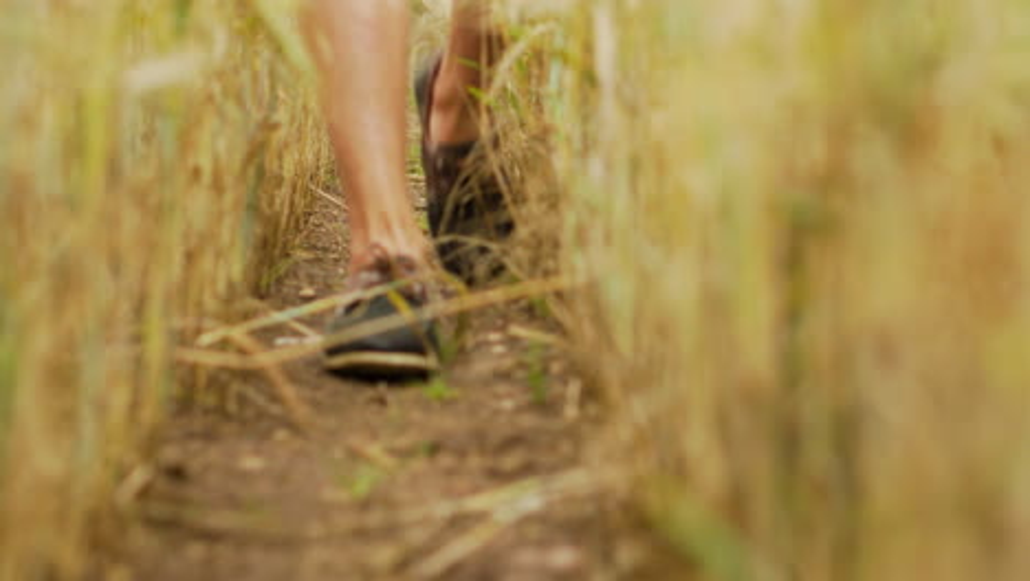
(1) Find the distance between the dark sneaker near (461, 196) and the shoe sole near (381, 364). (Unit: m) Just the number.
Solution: 0.40
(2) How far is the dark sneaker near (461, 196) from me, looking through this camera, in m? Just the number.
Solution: 1.88
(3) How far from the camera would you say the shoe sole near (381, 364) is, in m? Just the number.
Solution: 1.52
